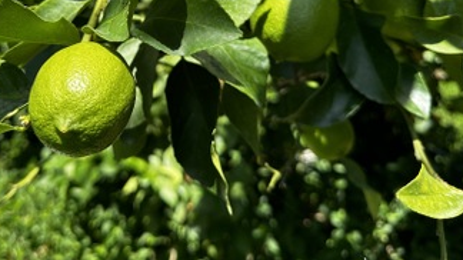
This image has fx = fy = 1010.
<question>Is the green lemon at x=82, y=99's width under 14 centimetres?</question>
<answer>yes</answer>
